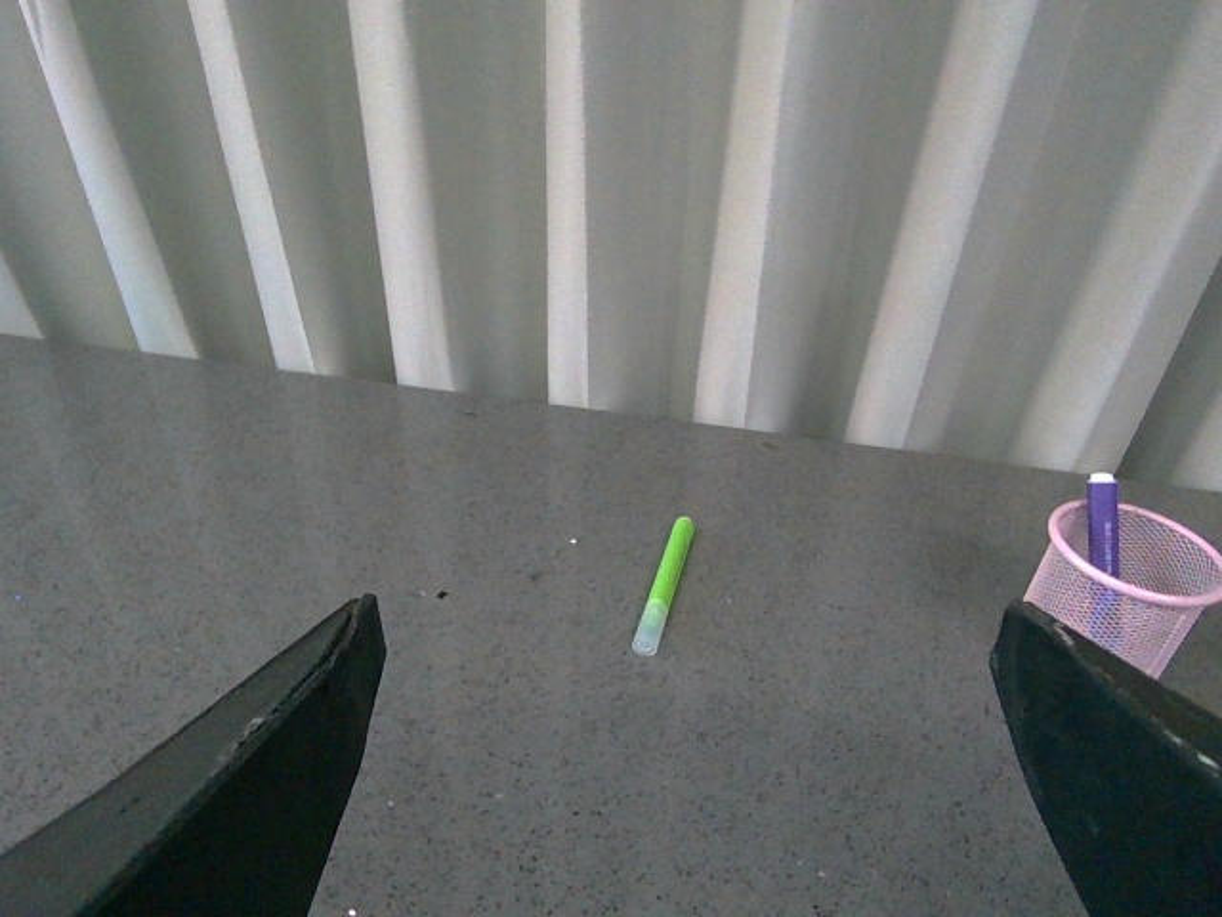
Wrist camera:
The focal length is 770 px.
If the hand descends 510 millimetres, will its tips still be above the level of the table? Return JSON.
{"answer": false}

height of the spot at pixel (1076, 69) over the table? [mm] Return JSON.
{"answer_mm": 310}

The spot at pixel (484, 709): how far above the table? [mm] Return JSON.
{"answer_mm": 0}

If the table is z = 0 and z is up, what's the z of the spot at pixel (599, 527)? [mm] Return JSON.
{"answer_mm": 0}

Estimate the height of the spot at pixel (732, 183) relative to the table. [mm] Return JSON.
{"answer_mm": 216}

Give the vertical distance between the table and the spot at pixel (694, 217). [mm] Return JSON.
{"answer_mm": 184}

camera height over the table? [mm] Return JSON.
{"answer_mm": 336}

